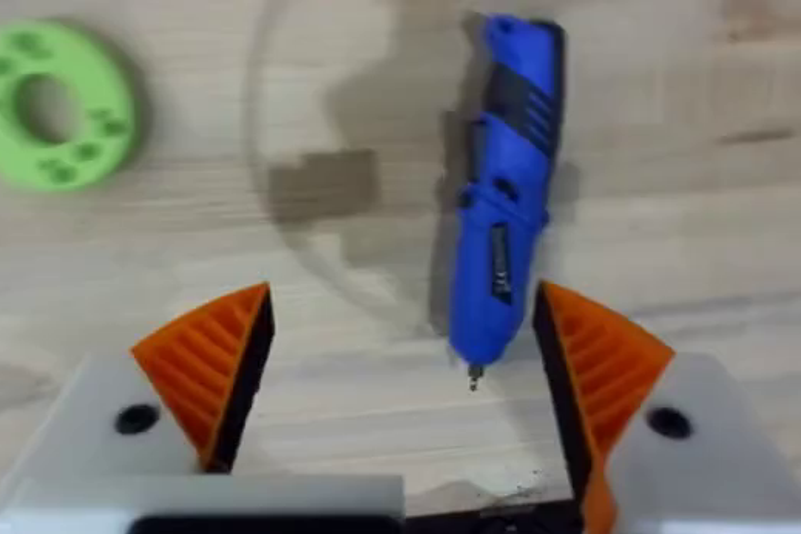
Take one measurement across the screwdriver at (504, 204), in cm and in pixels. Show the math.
Physical size ~ 5.0 cm
Edges: (459, 198), (546, 211)
Size in pixels = sqrt((546 - 459)**2 + (211 - 198)**2) = 88 px
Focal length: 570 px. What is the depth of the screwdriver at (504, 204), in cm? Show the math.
Distance = focal length * physical size / size in pixels = 570 * 5.0 / 88 = 32.4 cm
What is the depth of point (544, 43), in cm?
29.3
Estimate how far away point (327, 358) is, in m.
0.385
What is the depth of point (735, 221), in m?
0.371
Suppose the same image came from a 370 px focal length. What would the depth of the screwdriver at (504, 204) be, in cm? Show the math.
Distance = focal length * physical size / size in pixels = 370 * 5.0 / 88 = 21.0 cm
